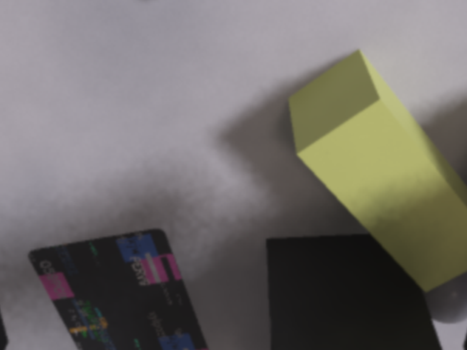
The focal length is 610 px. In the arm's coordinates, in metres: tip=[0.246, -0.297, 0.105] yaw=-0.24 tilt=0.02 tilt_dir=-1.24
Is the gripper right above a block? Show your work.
Block: pixel (388, 172)
Where the gripper would land: (236, 95)
Offset right in the image: about 0.044 m
Offset up in the image: about -0.007 m
Image right, in the arm's axes = (cos(yaw), sin(yaw)) = (cos(-0.24), sin(-0.24)) = (0.971, -0.238)
Image up, in the arm's axes = (-sin(yaw), cos(yaw)) = (0.238, 0.971)
Move = offset right * image right + offset up * image up = 0.044 * (0.971, -0.238) + (-0.007) * (0.238, 0.971) = (0.041, -0.017) m
Goal = tip + move = (0.246, -0.297) + (0.041, -0.017) = (0.287, -0.314) m
Distance to move = sqrt(0.041^2 + (-0.017)^2) = 0.044 m
Lined up (within 0.02 m)? 0.044 >= 0.02, so no
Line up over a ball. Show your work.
Ball: pixel (455, 298)
Where the gripper would land: (236, 95)
Offset right in the image: about 0.077 m
Offset up in the image: about -0.066 m
Image right, in the arm's axes = (cos(yaw), sin(yaw)) = (cos(-0.24), sin(-0.24)) = (0.971, -0.238)
Image up, in the arm's axes = (-sin(yaw), cos(yaw)) = (0.238, 0.971)
Move = offset right * image right + offset up * image up = 0.077 * (0.971, -0.238) + (-0.066) * (0.238, 0.971) = (0.059, -0.082) m
Goal = tip + move = (0.246, -0.297) + (0.059, -0.082) = (0.305, -0.379) m
Distance to move = sqrt(0.059^2 + (-0.082)^2) = 0.101 m
Lined up already (within 0.02 m)? 0.101 >= 0.02, so no
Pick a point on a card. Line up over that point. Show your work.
Card: pixel (126, 308)
Where the gripper would land: (236, 95)
Offset right in the image: about -0.043 m
Offset up in the image: about -0.098 m
Image right, in the arm's axes = (cos(yaw), sin(yaw)) = (cos(-0.24), sin(-0.24)) = (0.971, -0.238)
Image up, in the arm's axes = (-sin(yaw), cos(yaw)) = (0.238, 0.971)
Move = offset right * image right + offset up * image up = -0.043 * (0.971, -0.238) + (-0.098) * (0.238, 0.971) = (-0.065, -0.085) m
Goal = tip + move = (0.246, -0.297) + (-0.065, -0.085) = (0.181, -0.382) m
Distance to move = sqrt((-0.065)^2 + (-0.085)^2) = 0.107 m
Lined up already (within 0.02 m)? 0.107 >= 0.02, so no
